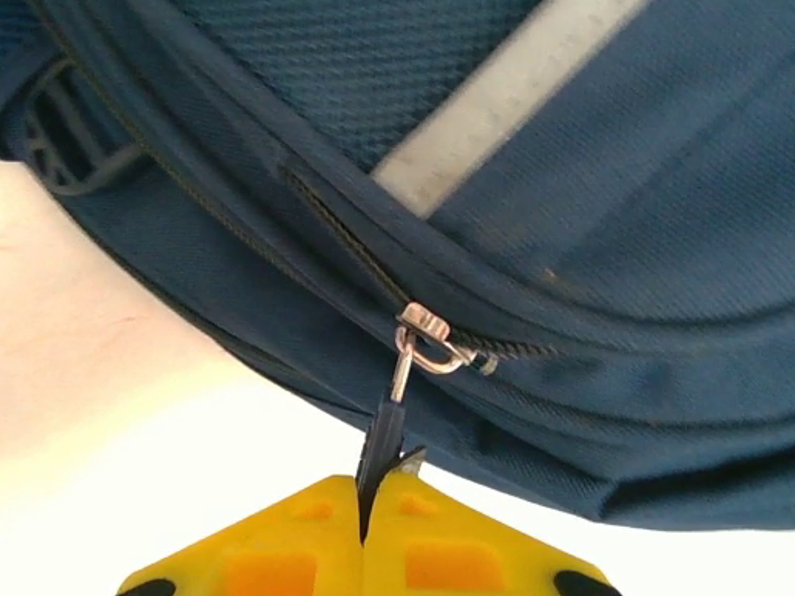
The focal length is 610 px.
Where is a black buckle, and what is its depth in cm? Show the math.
Position in the image: (81, 150)
Edge pixels: (30, 90), (108, 186)
Apparent size = sqrt((108 - 30)^2 + (186 - 90)^2) = 124 px
Actual size: about 3.2 cm
Depth = focal length * actual size / apparent size = 610 * 3.2 / 124 = 15.7 cm
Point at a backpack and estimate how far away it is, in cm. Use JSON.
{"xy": [554, 135], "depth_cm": 9.3}
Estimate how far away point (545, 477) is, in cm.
13.7
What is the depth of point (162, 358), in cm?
18.8
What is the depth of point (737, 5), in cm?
8.4
